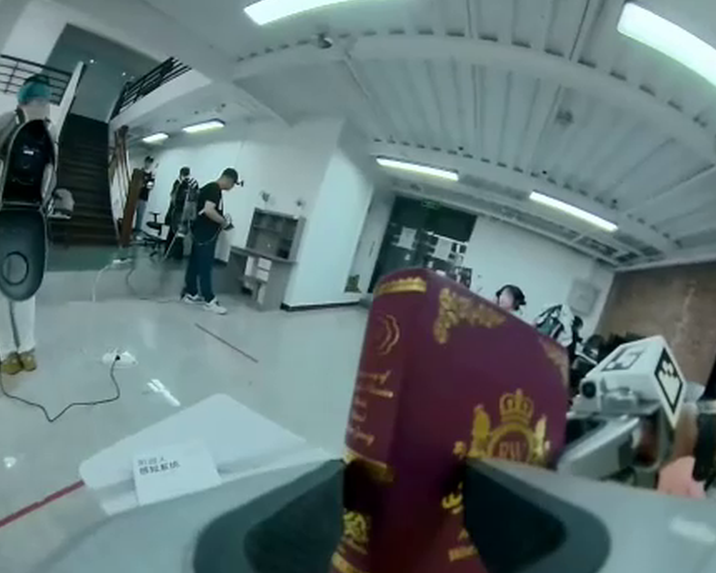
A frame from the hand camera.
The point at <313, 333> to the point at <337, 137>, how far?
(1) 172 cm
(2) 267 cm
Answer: (2)
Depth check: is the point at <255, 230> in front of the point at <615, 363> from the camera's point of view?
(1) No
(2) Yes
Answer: (1)
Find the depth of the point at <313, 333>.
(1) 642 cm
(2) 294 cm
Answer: (2)
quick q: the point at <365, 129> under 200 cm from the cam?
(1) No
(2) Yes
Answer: (1)
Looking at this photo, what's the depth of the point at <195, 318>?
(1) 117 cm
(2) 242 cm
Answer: (2)
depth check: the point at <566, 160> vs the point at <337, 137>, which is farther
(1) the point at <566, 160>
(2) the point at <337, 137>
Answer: (2)
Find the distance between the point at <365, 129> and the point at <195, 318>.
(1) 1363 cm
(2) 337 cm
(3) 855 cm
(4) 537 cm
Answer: (2)
